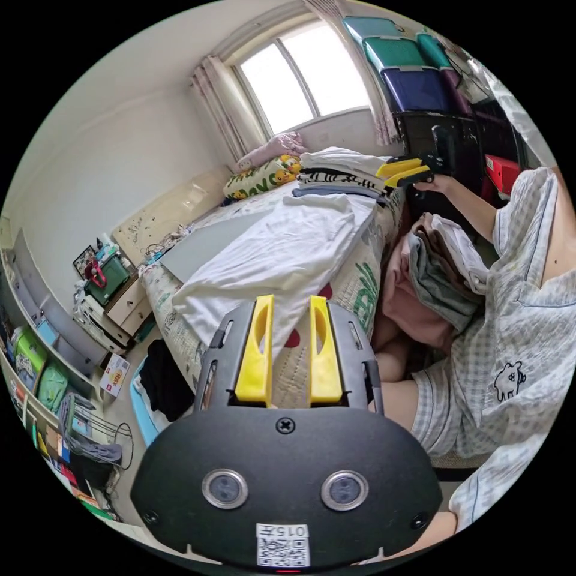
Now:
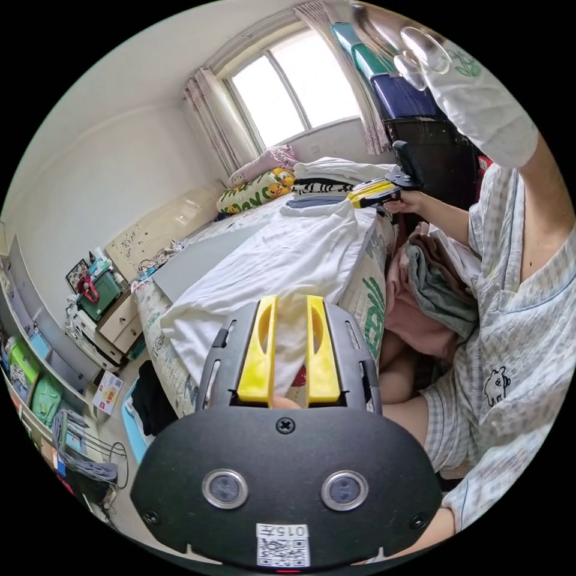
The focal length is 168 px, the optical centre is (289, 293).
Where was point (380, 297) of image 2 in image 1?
[373, 281]
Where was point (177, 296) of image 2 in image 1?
[188, 277]
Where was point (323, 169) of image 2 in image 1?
[328, 159]
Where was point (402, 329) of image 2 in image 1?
[399, 316]
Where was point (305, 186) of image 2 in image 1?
[310, 176]
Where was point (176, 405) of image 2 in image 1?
[186, 371]
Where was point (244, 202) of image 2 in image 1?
[251, 188]
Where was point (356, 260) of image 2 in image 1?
[349, 245]
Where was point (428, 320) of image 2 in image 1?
[425, 310]
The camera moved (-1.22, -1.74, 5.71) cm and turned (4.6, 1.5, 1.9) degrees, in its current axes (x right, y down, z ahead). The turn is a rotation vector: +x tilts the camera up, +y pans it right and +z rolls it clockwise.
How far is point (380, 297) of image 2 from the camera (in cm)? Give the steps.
Match in image 1: (373, 281)
Lens distortion: too large to triangulate
Depth by eye ≈ 49.1 cm
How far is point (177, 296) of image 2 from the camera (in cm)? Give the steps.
Match in image 1: (188, 277)
Lens distortion: too large to triangulate
Depth by eye ≈ 65.2 cm
